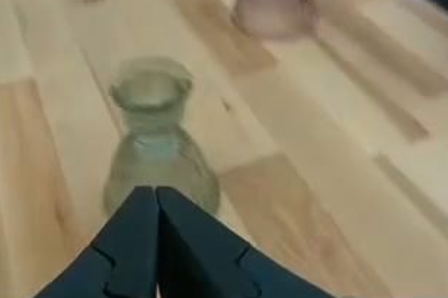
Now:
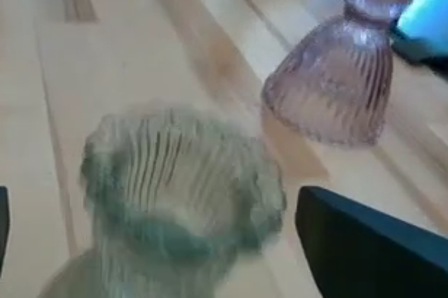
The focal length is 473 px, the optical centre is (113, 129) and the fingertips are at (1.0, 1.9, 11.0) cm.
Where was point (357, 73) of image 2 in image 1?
out of view
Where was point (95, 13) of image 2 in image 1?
out of view
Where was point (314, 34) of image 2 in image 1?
out of view
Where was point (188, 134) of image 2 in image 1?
[150, 67]
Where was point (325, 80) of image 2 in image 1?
[266, 0]
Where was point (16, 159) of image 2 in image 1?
[80, 102]
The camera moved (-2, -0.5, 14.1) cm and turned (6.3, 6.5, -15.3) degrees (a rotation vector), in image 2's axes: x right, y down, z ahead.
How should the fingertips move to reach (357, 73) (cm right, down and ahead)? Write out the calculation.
In image 1: out of view, so can't triangulate
Depth by eye ≈ 25.6 cm
Right of the camera = (x − centre x) × depth ÷ focal length = (357 − 113) × 25.6 ÷ 473 = 13.2 cm
Down from the camera = (y − centre y) × depth ÷ focal length = (73 − 129) × 25.6 ÷ 473 = -3.0 cm
From the fingertips = (right, down, depth) − fingertips = (13.2, -3.0, 25.6) − (1.0, 1.9, 11.0) = (12.2, -4.9, 14.6) cm
Between the fingers? no
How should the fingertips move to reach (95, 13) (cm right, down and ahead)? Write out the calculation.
In image 1: out of view, so can't triangulate
Depth by eye ≈ 35.1 cm
Right of the camera = (x − centre x) × depth ÷ focal length = (95 − 113) × 35.1 ÷ 473 = -1.3 cm
Down from the camera = (y − centre y) × depth ÷ focal length = (13 − 129) × 35.1 ÷ 473 = -8.6 cm
From the fingertips = (right, down, depth) − fingertips = (-1.3, -8.6, 35.1) − (1.0, 1.9, 11.0) = (-2.3, -10.5, 24.1) cm
Between the fingers? no
